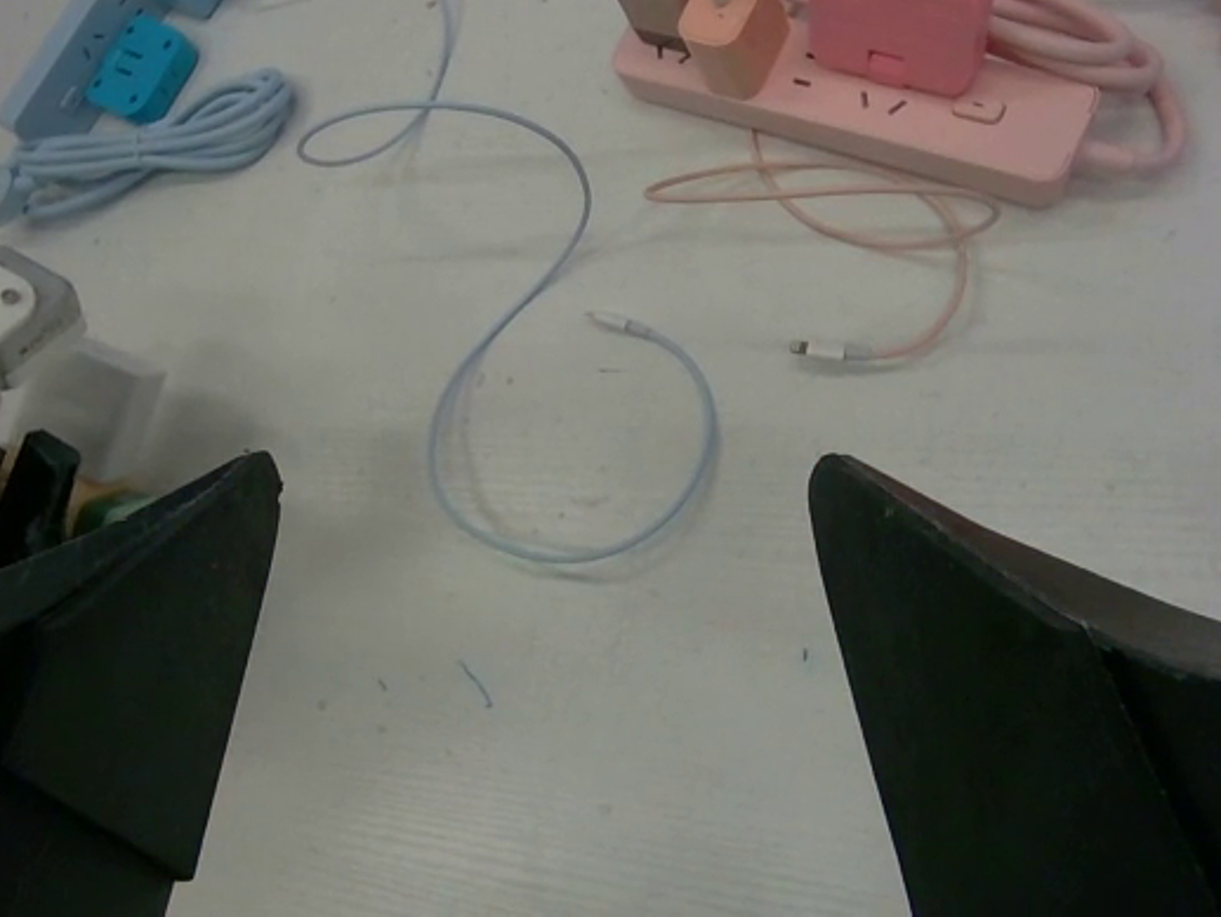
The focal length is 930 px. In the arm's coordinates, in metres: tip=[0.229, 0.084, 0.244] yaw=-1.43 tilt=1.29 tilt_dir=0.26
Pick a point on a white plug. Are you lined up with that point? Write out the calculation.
White plug: pixel (102, 404)
Spot straight below the gripper: (778, 631)
Offset right in the picture ≈ -0.288 m
Offset up in the picture ≈ 0.105 m
Picture right, in the arm's axes = (cos(yaw), sin(yaw)) = (cos(-1.43), sin(-1.43)) = (0.140, -0.990)
Picture up, in the arm's axes = (-sin(yaw), cos(yaw)) = (0.990, 0.140)
Move = offset right * picture right + offset up * picture up = -0.288 * (0.140, -0.990) + 0.105 * (0.990, 0.140) = (0.064, 0.300) m
New position = tip + move = (0.229, 0.084) + (0.064, 0.300) = (0.293, 0.384) m
Distance to move = sqrt(0.064^2 + 0.300^2) = 0.307 m
Lined up (within 0.02 m)? 0.307 >= 0.02, so no
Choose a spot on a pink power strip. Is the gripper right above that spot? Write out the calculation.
Pink power strip: pixel (958, 128)
Spot straight below the gripper: (778, 631)
Offset right in the picture ≈ 0.091 m
Offset up in the picture ≈ 0.179 m
Picture right, in the arm's axes = (cos(yaw), sin(yaw)) = (cos(-1.43), sin(-1.43)) = (0.140, -0.990)
Picture up, in the arm's axes = (-sin(yaw), cos(yaw)) = (0.990, 0.140)
Move = offset right * picture right + offset up * picture up = 0.091 * (0.140, -0.990) + 0.179 * (0.990, 0.140) = (0.190, -0.065) m
New position = tip + move = (0.229, 0.084) + (0.190, -0.065) = (0.419, 0.019) m
Distance to move = sqrt(0.190^2 + (-0.065)^2) = 0.201 m
Lined up (within 0.02 m)? 0.201 >= 0.02, so no
